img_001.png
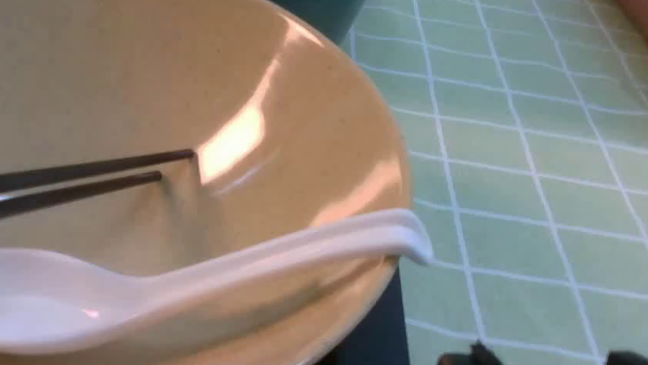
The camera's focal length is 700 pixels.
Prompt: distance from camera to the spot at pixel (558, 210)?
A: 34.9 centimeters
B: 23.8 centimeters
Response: A

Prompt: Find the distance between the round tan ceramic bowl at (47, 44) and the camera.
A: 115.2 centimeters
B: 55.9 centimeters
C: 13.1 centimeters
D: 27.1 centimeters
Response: D

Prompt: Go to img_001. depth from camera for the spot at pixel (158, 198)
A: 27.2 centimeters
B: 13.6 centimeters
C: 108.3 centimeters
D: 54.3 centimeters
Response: A

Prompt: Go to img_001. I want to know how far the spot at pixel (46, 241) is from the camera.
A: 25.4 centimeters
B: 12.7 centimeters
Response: A

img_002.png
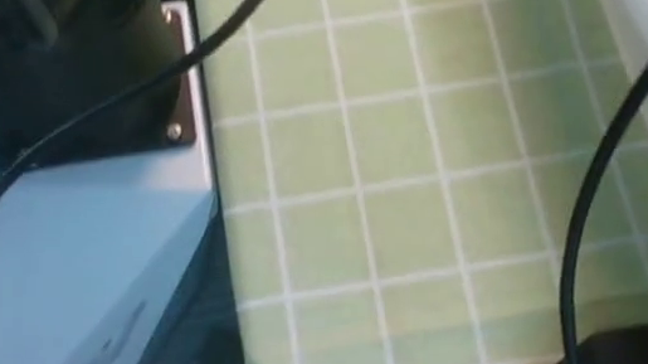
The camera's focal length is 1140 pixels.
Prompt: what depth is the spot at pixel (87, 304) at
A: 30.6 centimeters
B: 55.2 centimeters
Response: B

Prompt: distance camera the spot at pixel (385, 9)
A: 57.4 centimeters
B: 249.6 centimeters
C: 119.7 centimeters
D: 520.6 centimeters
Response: A

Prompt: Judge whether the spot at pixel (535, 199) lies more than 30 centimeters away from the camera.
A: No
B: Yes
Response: B

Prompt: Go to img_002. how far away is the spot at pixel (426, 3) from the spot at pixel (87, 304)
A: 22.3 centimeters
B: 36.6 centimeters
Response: A

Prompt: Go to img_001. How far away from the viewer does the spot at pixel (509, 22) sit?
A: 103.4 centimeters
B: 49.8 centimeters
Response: B

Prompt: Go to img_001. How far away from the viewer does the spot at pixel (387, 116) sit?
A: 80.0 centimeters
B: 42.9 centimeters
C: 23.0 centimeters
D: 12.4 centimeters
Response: C

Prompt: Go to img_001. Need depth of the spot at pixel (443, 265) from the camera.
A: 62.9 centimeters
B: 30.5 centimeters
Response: B

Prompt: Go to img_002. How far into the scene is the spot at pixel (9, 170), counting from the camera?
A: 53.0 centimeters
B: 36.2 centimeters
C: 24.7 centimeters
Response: A

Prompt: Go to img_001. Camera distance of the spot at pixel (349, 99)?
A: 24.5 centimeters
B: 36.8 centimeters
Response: A

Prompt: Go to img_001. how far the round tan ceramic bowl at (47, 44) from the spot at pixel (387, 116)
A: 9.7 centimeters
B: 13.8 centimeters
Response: B

